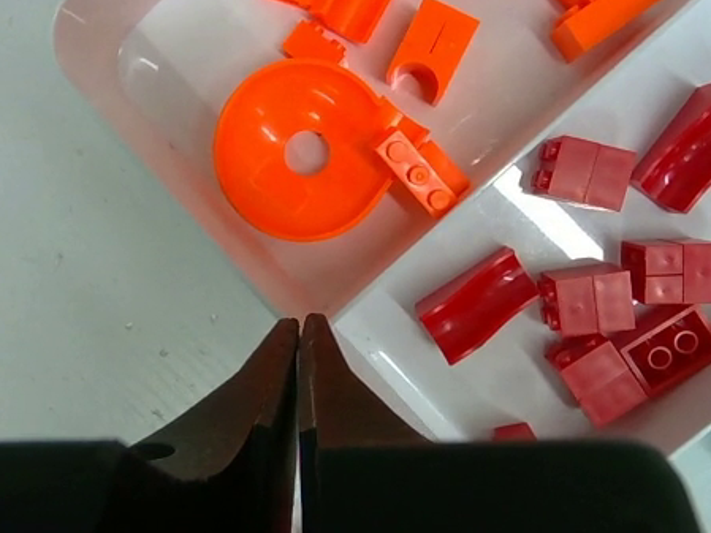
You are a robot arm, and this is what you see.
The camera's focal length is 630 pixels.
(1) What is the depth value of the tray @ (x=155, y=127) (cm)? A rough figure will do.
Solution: 18
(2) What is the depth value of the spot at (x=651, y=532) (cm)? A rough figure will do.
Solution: 3
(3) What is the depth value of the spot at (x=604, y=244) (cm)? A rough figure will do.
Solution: 18
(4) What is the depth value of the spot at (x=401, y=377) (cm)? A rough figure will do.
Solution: 19
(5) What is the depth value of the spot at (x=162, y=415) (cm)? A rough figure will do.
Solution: 20
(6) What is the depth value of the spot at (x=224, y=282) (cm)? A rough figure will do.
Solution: 19
